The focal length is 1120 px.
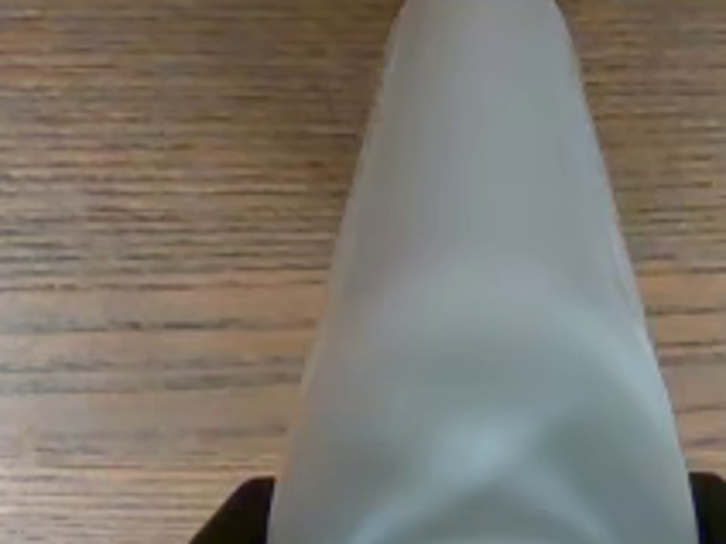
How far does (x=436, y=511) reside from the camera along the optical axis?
0.253 ft

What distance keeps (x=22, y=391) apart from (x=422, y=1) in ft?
0.320

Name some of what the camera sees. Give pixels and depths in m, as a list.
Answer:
- white tube (477,347): 0.086 m

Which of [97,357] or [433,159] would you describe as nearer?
[433,159]

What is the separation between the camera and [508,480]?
78mm

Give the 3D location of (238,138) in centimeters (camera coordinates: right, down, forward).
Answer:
(-1.8, -2.0, 17.0)

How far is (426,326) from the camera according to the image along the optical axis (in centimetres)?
8.9

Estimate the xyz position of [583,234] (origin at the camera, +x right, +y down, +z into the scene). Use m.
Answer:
(0.020, -0.003, 0.101)

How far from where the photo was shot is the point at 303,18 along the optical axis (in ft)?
0.523

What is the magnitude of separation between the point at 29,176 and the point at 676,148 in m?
0.099

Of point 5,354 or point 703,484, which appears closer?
point 703,484

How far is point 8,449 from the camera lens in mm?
203

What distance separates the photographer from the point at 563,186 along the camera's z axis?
0.107 meters

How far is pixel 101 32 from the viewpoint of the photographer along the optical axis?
164 millimetres

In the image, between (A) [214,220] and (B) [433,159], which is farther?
(A) [214,220]

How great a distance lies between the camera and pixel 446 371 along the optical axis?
3.34 inches
